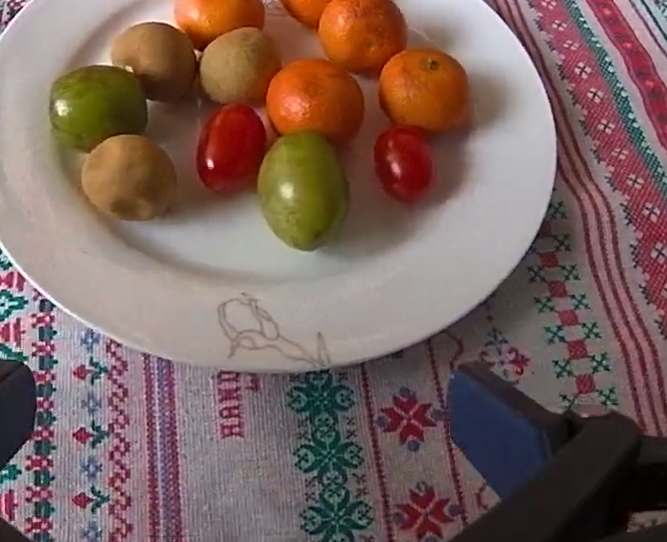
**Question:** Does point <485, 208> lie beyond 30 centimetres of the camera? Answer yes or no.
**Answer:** No.

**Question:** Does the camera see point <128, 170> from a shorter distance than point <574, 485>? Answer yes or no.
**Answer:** No.

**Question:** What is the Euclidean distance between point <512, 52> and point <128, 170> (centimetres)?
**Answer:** 15.3 centimetres.

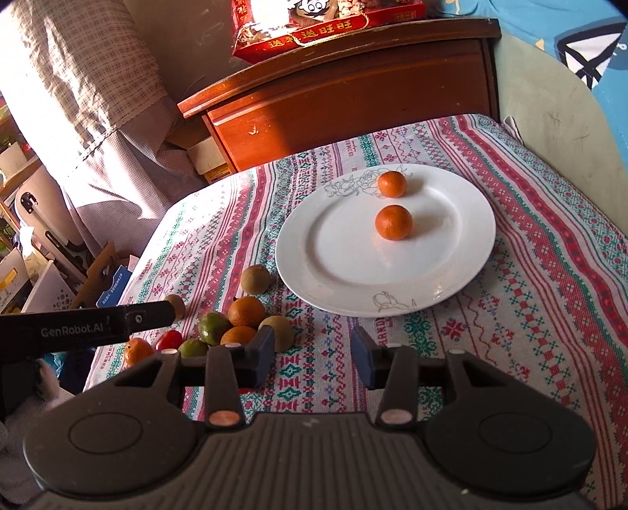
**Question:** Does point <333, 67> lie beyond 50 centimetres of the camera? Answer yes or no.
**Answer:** No.

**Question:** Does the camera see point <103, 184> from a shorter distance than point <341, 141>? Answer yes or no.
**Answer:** No.

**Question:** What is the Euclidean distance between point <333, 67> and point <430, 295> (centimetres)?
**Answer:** 33.1 centimetres.

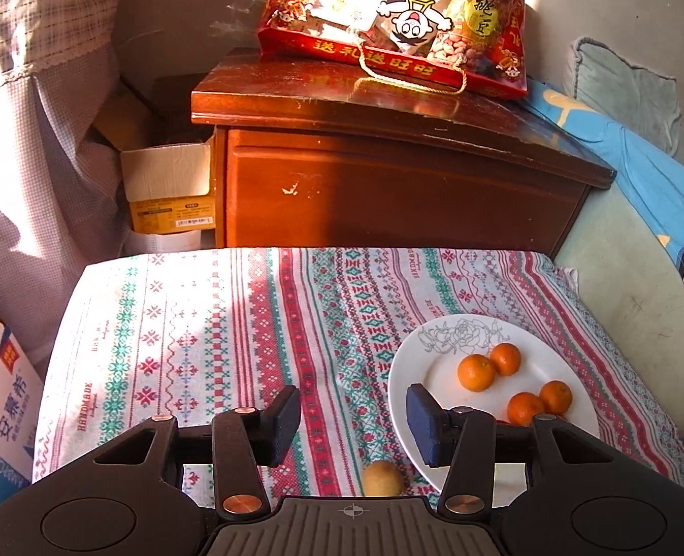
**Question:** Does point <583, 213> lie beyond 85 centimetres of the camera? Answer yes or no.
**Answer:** No.

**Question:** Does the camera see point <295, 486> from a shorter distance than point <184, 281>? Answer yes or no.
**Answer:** Yes.

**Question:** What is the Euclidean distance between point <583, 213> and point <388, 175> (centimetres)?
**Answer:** 30.5 centimetres.

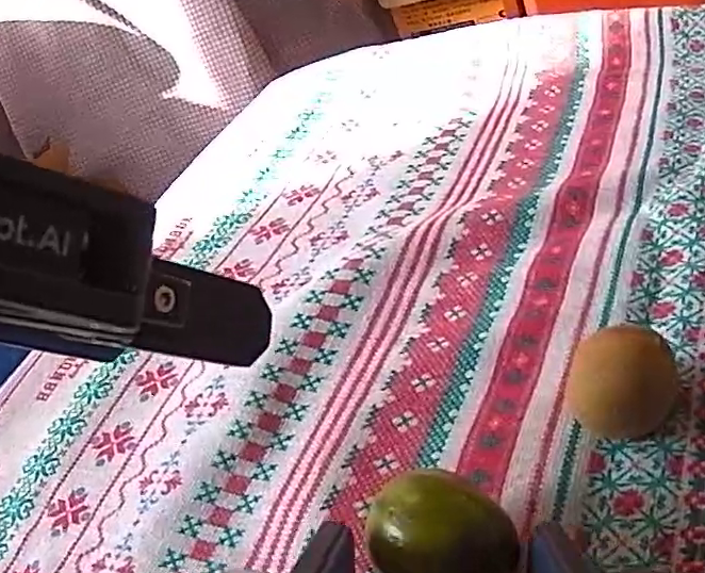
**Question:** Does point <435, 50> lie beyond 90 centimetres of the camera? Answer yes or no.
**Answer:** No.

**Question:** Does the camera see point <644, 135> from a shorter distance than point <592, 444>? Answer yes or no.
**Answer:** No.

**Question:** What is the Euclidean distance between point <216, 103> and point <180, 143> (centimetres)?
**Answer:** 4.8 centimetres.

